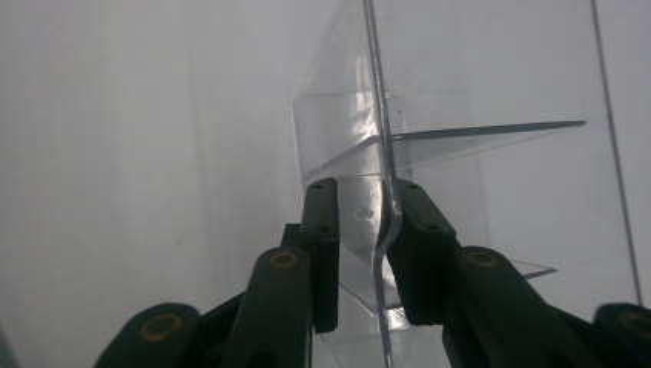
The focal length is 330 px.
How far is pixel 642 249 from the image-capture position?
22.6 cm

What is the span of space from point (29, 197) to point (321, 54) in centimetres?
14.1

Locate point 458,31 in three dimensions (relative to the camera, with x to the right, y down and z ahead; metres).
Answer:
(0.080, -0.091, 0.198)

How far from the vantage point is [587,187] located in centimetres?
22.0

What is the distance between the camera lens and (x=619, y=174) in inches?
8.98

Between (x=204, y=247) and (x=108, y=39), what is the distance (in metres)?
0.103

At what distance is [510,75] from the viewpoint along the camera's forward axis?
8.14 inches

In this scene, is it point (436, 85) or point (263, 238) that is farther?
point (436, 85)

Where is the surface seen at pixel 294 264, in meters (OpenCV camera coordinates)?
(-0.006, 0.016, 0.068)

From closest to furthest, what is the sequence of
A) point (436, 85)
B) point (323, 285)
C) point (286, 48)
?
point (323, 285)
point (286, 48)
point (436, 85)

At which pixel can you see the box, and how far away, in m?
(461, 92), 0.196 m

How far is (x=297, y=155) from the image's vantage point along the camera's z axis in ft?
0.549

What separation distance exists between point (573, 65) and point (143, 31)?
259 millimetres

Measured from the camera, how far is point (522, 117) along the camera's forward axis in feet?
0.680

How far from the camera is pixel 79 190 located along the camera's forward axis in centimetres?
14.0

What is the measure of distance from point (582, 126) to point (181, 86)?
248 mm

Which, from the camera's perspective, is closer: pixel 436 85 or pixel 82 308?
pixel 82 308

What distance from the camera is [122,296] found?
142mm
